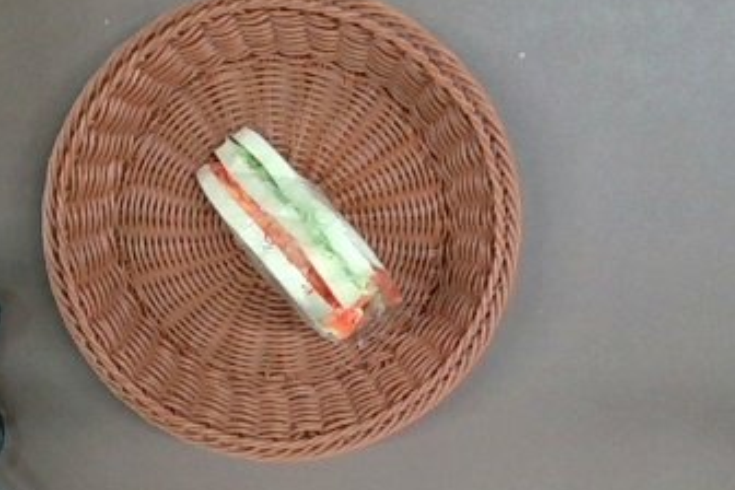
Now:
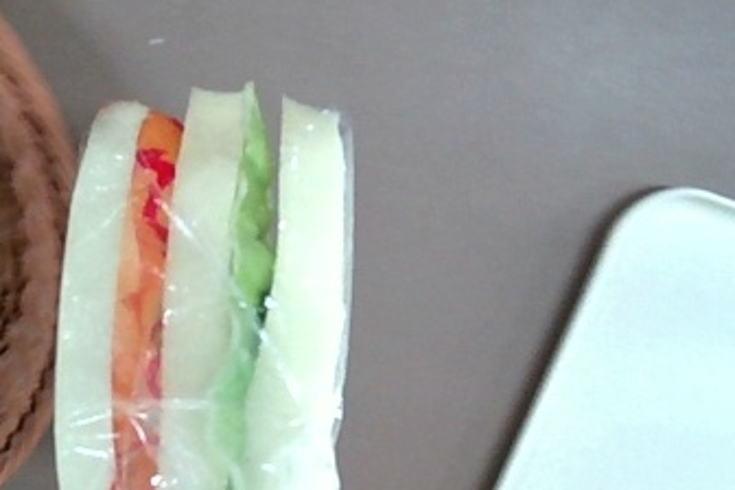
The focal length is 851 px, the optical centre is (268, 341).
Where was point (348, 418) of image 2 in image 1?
[680, 302]
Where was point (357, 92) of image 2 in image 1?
[663, 64]
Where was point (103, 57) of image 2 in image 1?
[486, 73]
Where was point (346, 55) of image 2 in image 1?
[655, 40]
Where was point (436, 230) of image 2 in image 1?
[731, 151]
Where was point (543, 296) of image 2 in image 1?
out of view
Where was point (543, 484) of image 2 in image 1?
out of view
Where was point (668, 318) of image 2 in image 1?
out of view
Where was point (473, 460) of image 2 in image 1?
out of view
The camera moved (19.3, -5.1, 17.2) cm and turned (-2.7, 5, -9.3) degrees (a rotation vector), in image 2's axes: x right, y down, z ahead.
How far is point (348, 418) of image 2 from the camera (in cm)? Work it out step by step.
Match in image 1: (680, 302)
Lens distortion: small
With the camera's turn undone = (680, 302) rotated by (2.7, -5, 9.3) degrees = (597, 323)
Disparity in x = 597 − 348 = 249 px
Pixels from centre = 597 − 268 = 329 px
Depth = (focal length × move right − pixels from centre × move ahead) / disparity = (851 × 19.3 − 329 × 17.2) / 249 = (16424.3 − 5658.8) / 249 = 10765.5 / 249 = 43.2 cm
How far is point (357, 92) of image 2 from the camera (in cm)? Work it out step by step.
Match in image 1: (663, 64)
Lens distortion: small
With the camera's turn undone = (663, 64) rotated by (2.7, -5, 9.3) degrees = (622, 91)
Disparity in x = 622 − 357 = 265 px
Pixels from centre = 622 − 268 = 354 px
Depth = (focal length × move right − pixels from centre × move ahead) / disparity = (851 × 19.3 − 354 × 17.2) / 265 = (16424.3 − 6088.8) / 265 = 10335.5 / 265 = 39.0 cm
